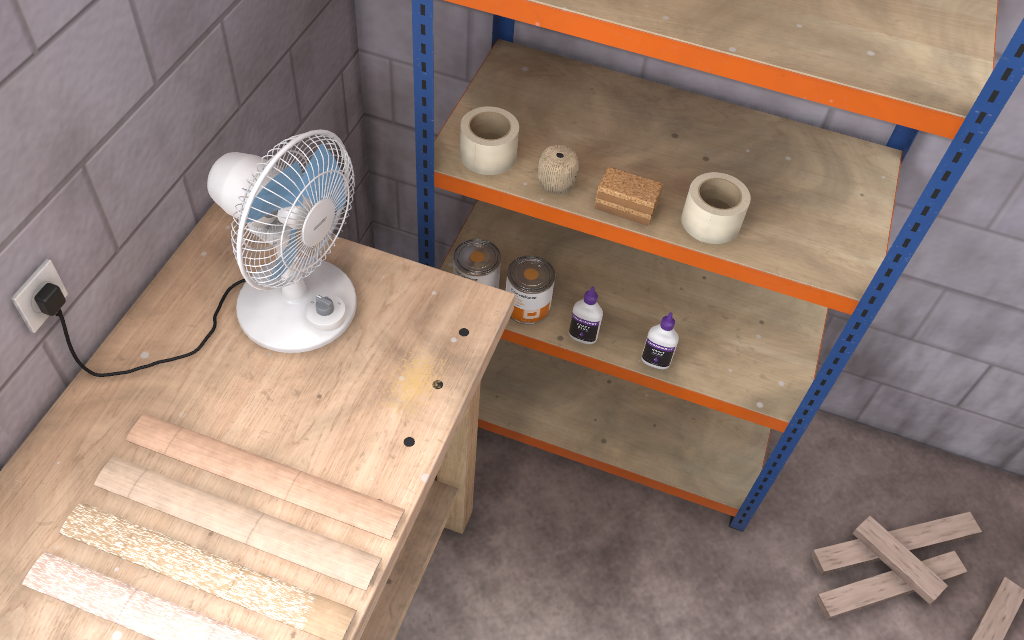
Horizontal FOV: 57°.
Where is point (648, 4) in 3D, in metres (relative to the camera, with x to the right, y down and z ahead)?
(0.213, -0.492, 1.455)

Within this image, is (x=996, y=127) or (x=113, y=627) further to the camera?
(x=996, y=127)

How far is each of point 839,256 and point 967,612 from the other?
1159 mm

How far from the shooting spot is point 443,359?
5.323 feet

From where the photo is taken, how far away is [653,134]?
6.263 ft

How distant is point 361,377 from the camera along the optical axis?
1590 mm

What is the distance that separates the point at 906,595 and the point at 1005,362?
2.063 ft

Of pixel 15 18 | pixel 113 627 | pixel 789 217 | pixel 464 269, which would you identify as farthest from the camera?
pixel 464 269

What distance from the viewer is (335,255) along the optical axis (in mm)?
1751

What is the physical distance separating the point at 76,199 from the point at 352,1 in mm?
942

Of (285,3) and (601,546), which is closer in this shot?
(285,3)

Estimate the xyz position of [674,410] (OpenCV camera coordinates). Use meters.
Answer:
(0.438, 0.244, 2.514)

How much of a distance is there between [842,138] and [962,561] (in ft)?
3.948

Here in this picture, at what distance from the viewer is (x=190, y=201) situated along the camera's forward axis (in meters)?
1.736

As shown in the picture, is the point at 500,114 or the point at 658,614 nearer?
the point at 500,114

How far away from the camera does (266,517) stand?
1.421 m

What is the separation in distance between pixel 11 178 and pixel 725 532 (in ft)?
6.033

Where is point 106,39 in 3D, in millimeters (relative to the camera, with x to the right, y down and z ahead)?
(-597, -413, 1374)

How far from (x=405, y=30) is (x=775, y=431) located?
1461 millimetres

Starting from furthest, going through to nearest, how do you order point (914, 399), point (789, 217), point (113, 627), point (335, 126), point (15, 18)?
point (914, 399)
point (335, 126)
point (789, 217)
point (113, 627)
point (15, 18)

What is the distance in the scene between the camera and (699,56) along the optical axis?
141.3cm

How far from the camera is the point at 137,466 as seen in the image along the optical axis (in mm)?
1460

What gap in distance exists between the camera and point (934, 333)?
7.503 ft
